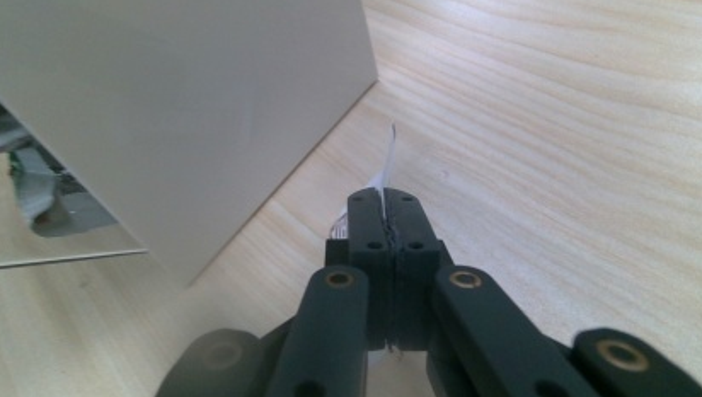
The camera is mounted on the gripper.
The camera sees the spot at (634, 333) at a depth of 11 centimeters.
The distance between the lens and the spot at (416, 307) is 8 centimeters.
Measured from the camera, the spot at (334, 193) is 15 centimeters away.
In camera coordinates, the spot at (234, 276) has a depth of 15 centimeters.
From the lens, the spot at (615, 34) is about 16 centimeters away.
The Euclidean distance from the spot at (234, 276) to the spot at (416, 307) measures 9 centimeters.
